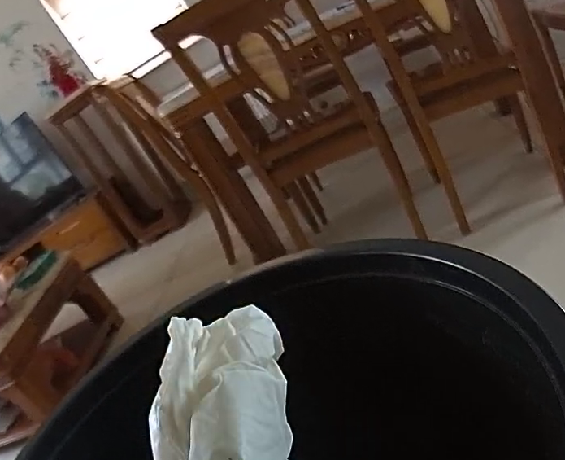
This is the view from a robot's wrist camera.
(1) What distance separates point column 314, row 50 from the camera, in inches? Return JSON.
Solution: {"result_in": 58.6}
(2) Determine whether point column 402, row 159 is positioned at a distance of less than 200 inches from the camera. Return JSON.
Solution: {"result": true}
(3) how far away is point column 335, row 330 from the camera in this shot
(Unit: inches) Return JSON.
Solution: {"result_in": 11.0}
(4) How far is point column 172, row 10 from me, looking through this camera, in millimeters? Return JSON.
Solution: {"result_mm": 3204}
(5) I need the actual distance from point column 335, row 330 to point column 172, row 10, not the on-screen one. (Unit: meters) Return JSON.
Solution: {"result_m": 3.407}
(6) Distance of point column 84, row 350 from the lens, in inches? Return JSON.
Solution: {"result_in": 81.6}
